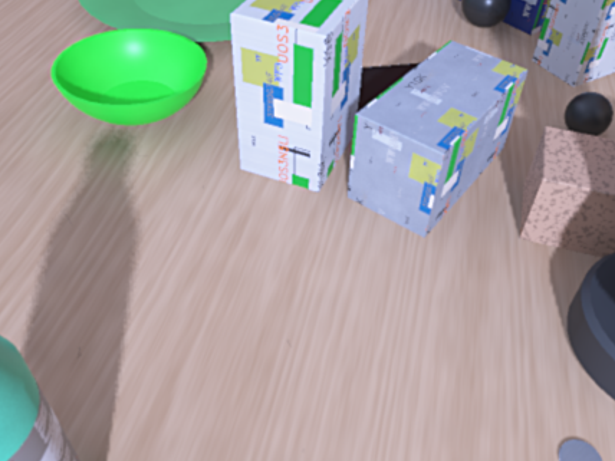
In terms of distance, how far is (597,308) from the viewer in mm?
350

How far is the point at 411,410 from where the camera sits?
13.42 inches

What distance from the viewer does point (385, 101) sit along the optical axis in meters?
0.418

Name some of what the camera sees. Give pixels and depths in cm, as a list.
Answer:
- box (578, 193): 39.3 cm
- ball (588, 114): 49.7 cm

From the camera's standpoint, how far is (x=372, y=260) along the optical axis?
0.418 m

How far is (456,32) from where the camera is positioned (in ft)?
2.138

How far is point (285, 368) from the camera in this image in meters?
0.358

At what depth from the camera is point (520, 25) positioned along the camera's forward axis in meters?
0.655
